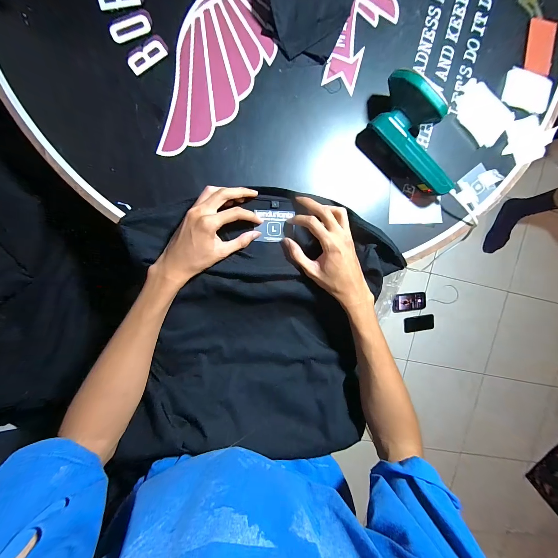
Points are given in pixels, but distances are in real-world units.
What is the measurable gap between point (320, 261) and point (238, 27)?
1.242 feet

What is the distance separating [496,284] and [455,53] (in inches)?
41.19

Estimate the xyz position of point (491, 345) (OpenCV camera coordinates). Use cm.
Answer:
(98.9, 30.9, 111.4)

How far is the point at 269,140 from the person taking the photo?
15.16 inches

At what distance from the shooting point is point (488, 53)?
1.344ft

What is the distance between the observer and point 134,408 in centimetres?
34.4

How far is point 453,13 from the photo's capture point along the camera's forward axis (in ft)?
1.31

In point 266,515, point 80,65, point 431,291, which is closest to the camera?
point 266,515

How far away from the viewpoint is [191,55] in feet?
1.19

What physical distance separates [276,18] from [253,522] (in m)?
0.64

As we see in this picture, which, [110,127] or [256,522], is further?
[110,127]

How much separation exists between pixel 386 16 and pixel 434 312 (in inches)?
41.05

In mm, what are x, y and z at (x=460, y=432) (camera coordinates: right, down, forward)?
(874, 738, 1152)

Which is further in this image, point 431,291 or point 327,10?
point 431,291

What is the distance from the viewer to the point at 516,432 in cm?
124.3

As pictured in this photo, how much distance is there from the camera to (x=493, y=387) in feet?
4.24

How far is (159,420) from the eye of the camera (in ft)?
1.17

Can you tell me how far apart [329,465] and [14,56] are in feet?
2.58

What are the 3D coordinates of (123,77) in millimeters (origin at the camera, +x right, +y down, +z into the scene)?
(-233, -303, 359)

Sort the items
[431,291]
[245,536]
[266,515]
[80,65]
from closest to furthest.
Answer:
[245,536] → [266,515] → [80,65] → [431,291]

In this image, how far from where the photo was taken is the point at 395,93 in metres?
0.37

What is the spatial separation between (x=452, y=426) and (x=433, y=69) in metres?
1.41
